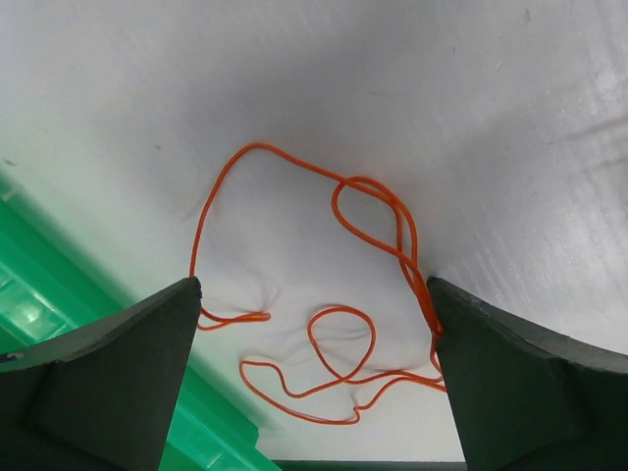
How far the fingers are from the green tray at column 53, row 291? (Unit: cm)

13.1

